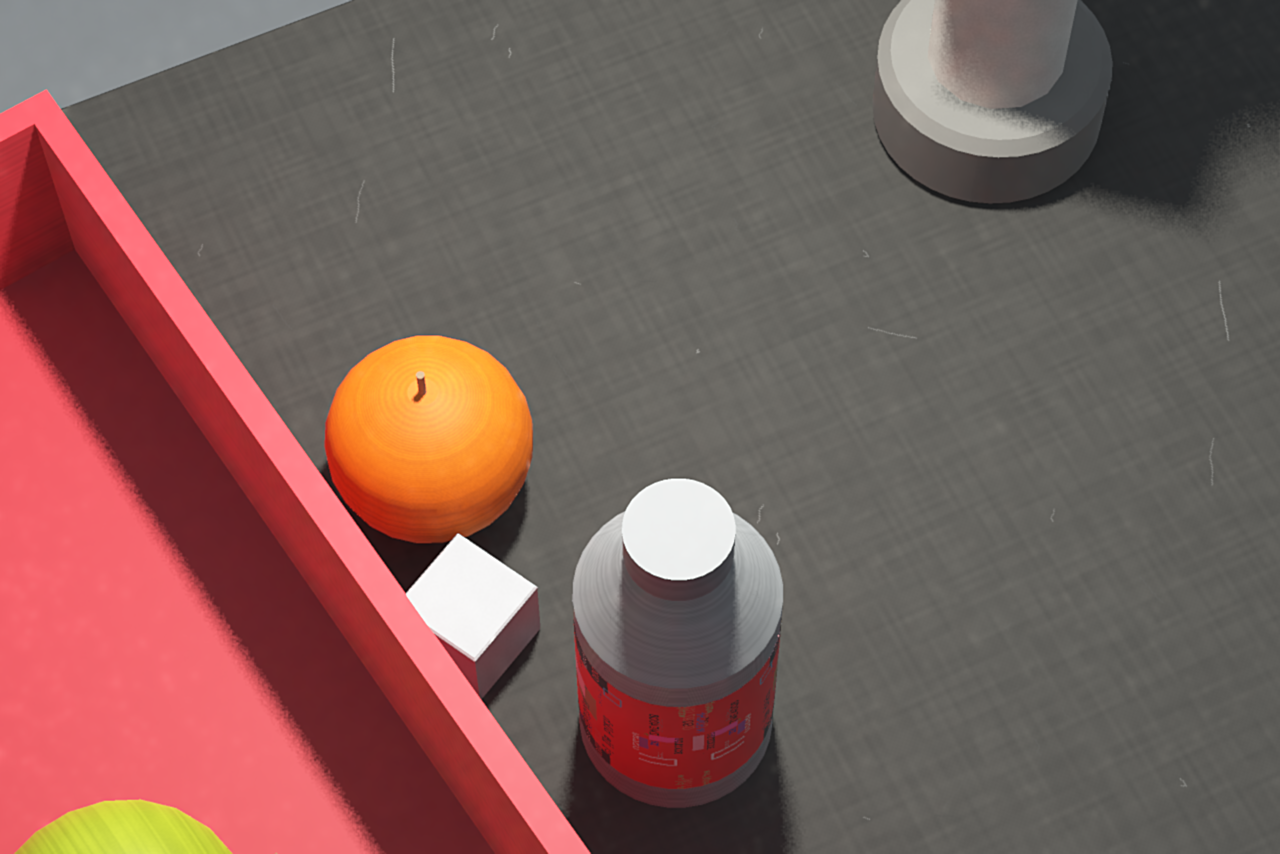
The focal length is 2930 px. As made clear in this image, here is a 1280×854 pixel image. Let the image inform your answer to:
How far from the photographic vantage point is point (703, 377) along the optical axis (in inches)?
37.07

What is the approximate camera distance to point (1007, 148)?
3.098 ft

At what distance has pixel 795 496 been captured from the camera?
3.020 ft

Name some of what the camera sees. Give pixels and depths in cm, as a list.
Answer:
- bottle (677, 646): 78.8 cm

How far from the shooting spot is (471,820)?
866 millimetres

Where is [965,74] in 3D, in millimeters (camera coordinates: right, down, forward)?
(104, -113, 939)

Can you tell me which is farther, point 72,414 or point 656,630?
point 72,414

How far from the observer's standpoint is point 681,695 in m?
0.80

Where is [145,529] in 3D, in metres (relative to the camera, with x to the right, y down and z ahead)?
(-0.154, 0.032, 0.913)

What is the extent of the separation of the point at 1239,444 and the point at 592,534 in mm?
207

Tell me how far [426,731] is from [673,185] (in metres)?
0.22

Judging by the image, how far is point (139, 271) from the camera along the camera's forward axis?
0.87m

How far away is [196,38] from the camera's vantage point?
2.04 m

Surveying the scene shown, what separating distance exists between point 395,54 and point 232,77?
56 mm

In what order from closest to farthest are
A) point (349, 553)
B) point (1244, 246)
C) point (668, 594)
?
point (668, 594)
point (349, 553)
point (1244, 246)

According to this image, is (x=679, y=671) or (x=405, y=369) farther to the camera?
(x=405, y=369)

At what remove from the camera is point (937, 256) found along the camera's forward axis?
3.161ft
